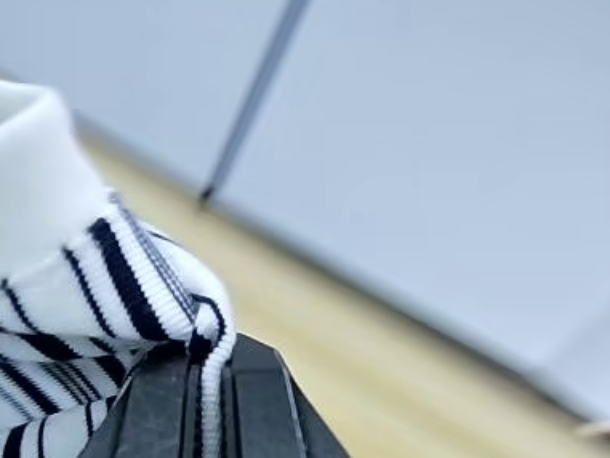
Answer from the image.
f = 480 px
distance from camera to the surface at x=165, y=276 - 8 centimetres
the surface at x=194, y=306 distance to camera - 8 centimetres
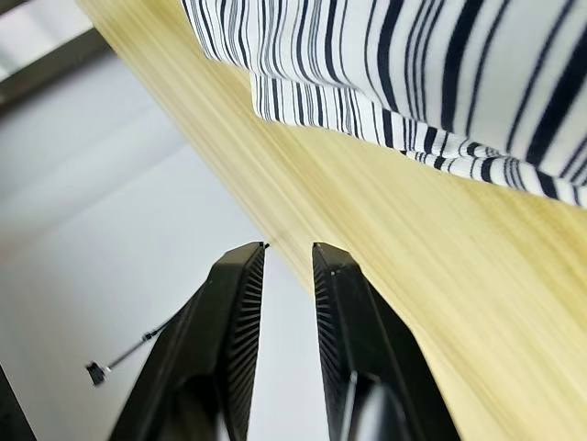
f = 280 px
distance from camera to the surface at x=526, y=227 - 10 centimetres
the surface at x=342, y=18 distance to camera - 9 centimetres
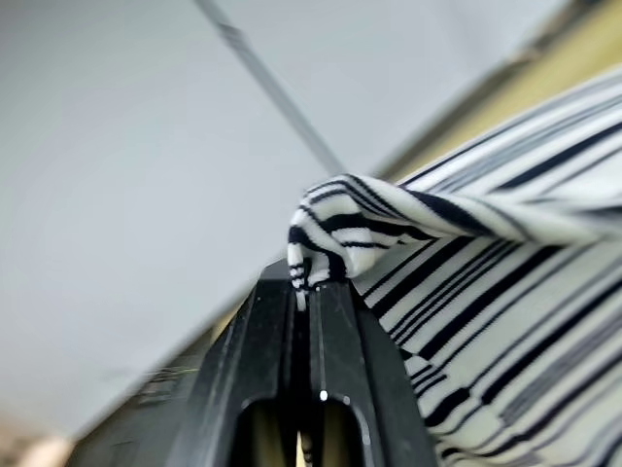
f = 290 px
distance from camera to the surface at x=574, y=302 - 10 centimetres
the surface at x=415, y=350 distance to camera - 10 centimetres
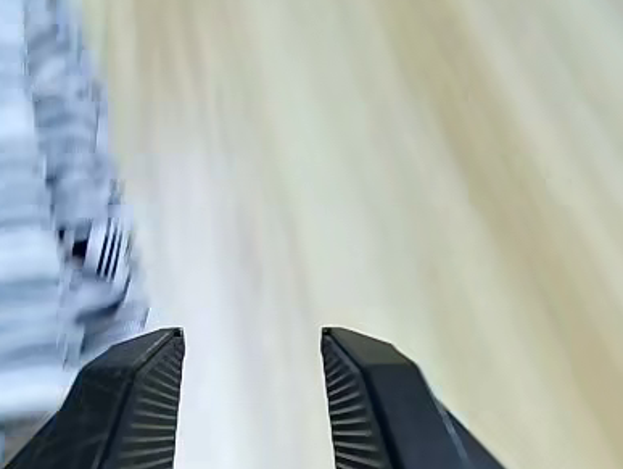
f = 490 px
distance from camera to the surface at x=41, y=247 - 16 centimetres
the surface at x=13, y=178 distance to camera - 17 centimetres
